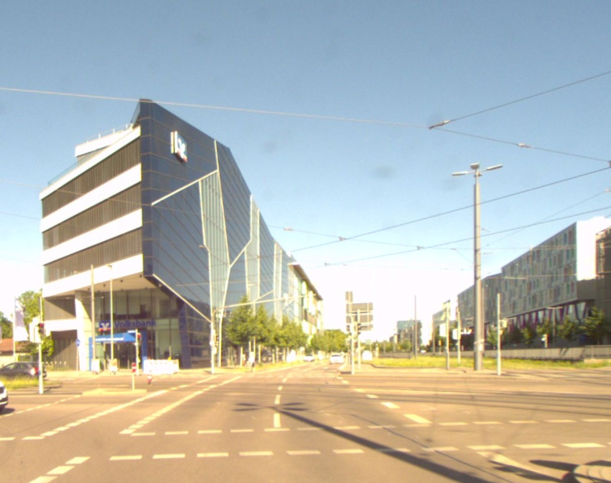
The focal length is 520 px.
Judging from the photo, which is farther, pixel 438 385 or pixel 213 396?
pixel 438 385

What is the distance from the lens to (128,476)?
660 cm

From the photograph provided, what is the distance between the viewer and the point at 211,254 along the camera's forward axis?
186 ft

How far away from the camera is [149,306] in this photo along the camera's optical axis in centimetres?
5145

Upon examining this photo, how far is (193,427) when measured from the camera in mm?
11168

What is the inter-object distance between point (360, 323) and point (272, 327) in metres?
19.8

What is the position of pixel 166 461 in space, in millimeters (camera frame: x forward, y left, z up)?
(7620, 2147, -3412)

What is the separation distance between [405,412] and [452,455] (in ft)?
18.3

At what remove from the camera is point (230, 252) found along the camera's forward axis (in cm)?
6542

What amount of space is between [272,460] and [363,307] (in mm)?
34181

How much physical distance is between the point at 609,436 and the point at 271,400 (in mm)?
9672

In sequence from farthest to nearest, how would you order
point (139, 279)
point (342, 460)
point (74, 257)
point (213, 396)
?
point (74, 257) > point (139, 279) > point (213, 396) > point (342, 460)

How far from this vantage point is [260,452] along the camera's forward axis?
845cm

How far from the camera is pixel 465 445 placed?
366 inches

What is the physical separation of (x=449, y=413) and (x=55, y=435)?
375 inches

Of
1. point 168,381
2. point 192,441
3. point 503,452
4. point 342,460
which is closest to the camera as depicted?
point 342,460

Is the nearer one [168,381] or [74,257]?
[168,381]

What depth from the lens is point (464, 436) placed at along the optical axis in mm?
9970

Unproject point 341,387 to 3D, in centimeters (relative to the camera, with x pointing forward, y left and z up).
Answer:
(2316, -151, -628)

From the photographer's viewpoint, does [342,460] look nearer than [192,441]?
Yes

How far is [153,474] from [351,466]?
2.90 meters

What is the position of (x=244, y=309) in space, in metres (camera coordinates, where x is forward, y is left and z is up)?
(49.48, 5.83, -6.09)

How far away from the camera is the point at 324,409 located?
14.6 meters
